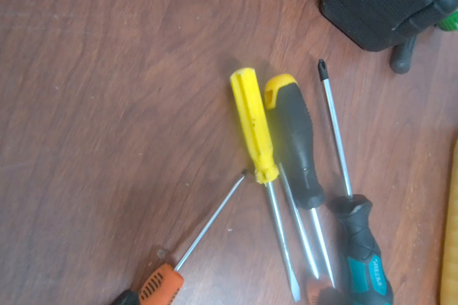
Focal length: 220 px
Prompt: How far is the orange-handled screwdriver at <159, 285> from the end effector fingertips (meters)?
Response: 0.047 metres.

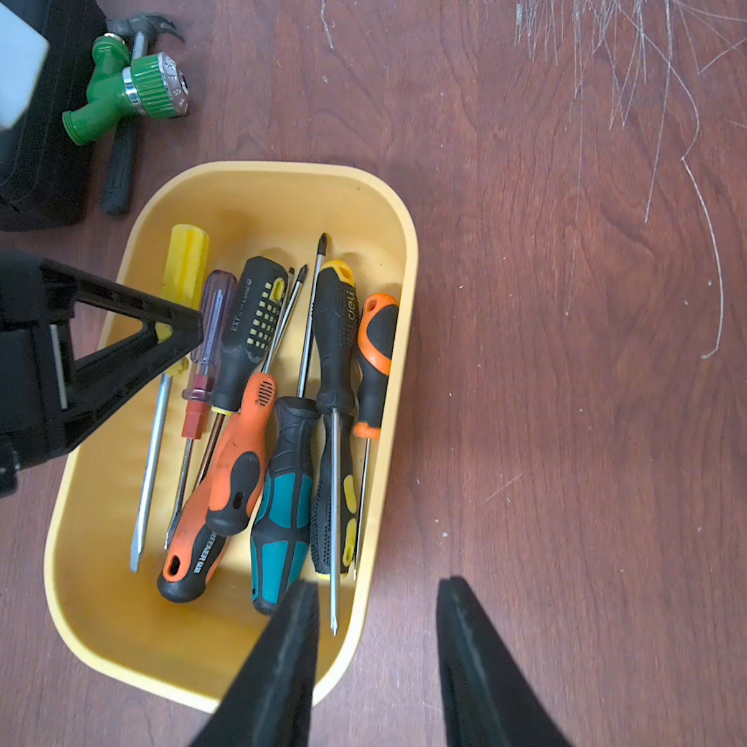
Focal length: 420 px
Prompt: How far is the teal-and-black screwdriver at <284, 516> from the end effector fingertips (meters)?
Response: 0.139 metres.

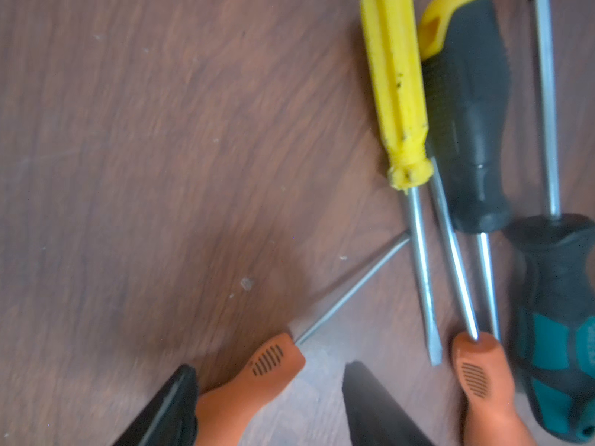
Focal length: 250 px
Prompt: How far is the small orange driver at <230, 404> from the end effector fingertips (meters)?
Response: 0.024 metres.

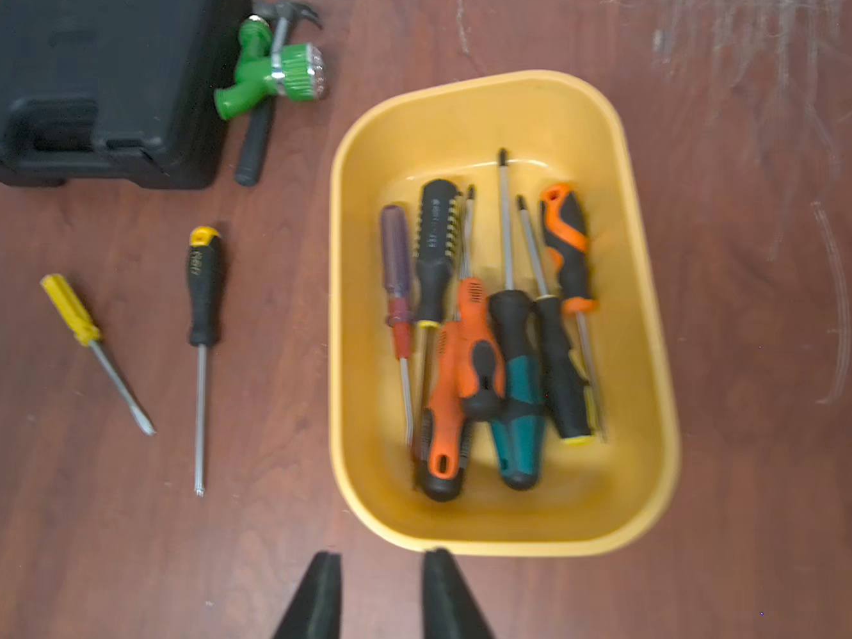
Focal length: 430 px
Prompt: How far is the rounded yellow storage box at <649, 301> from the end effector fingertips (meters)?
Response: 0.183 metres.

